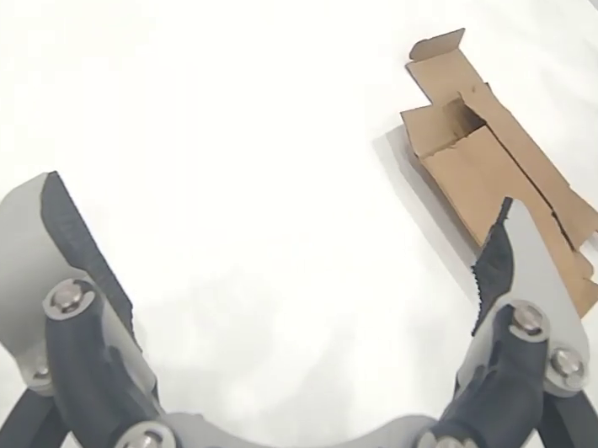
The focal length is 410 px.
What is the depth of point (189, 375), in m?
0.182
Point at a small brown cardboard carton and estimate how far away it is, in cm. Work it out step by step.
Location: (487, 146)
Edges: (409, 57), (596, 301)
Apparent size = √((596 - 409)² + (301 - 57)²) = 307 px
Physical size ≈ 22.8 cm
Depth = focal length · physical size / apparent size = 410 · 22.8 / 307 = 30.4 cm
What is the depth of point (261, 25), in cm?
29.8
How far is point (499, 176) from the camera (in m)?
0.285
